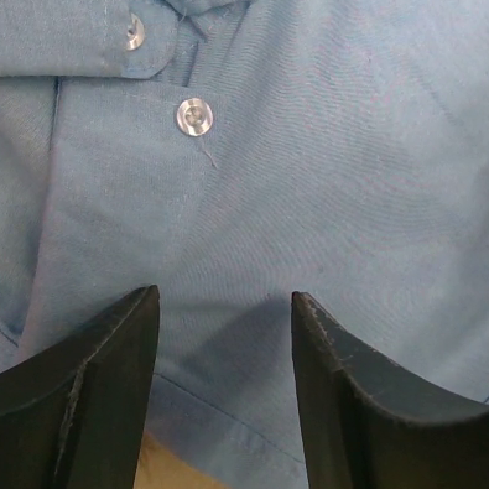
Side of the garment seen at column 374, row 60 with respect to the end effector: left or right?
Right, judging by the image.
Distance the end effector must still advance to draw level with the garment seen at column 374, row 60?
Roughly 2.9 inches.
